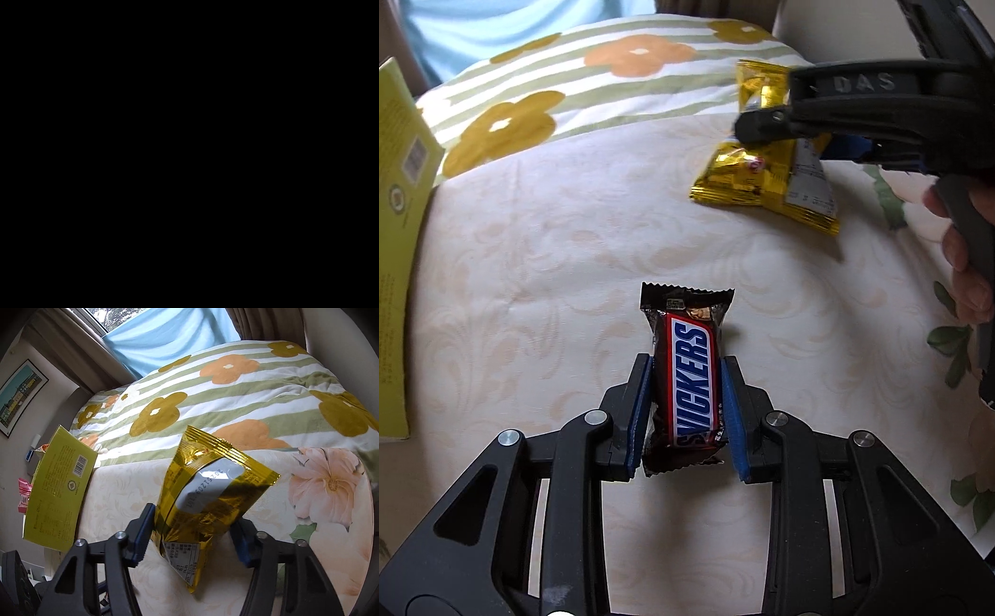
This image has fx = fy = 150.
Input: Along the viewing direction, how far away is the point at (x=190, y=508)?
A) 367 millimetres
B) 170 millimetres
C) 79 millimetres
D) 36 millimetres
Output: C
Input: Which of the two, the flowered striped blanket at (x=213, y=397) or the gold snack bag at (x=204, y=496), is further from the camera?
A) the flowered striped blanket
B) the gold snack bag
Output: A
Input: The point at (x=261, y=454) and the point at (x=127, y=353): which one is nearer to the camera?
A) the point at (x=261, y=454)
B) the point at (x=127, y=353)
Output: A
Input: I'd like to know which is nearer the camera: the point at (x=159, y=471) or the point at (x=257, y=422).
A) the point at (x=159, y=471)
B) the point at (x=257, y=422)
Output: A
